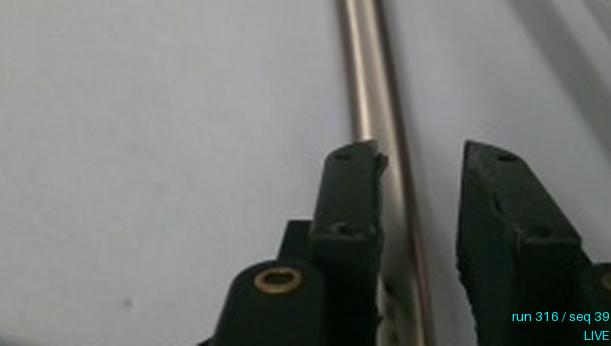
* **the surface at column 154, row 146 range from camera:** 13.4 cm.
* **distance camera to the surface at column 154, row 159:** 13.3 cm.
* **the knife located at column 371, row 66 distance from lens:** 12.9 cm.
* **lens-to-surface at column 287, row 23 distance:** 13.3 cm.
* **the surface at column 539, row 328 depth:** 7.2 cm.
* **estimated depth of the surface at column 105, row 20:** 13.8 cm.
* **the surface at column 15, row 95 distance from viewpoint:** 13.8 cm.
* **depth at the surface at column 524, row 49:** 12.6 cm.
